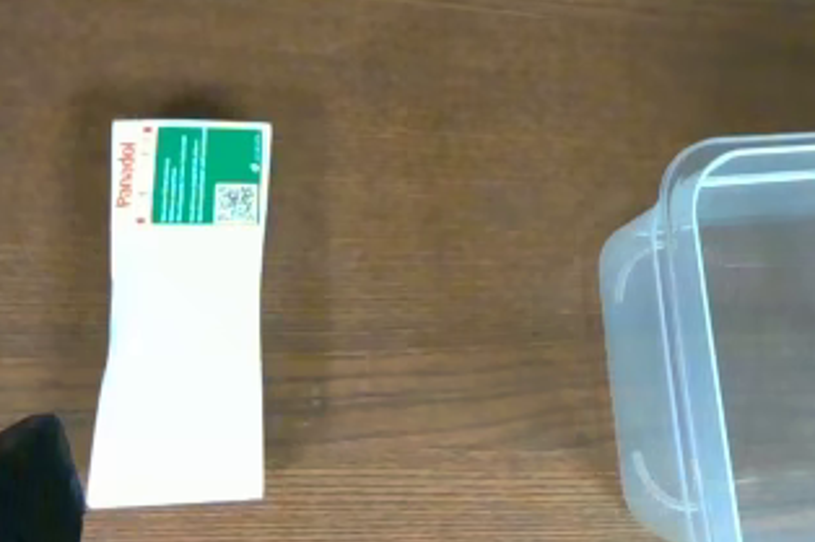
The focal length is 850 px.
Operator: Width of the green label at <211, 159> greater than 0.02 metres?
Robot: Yes
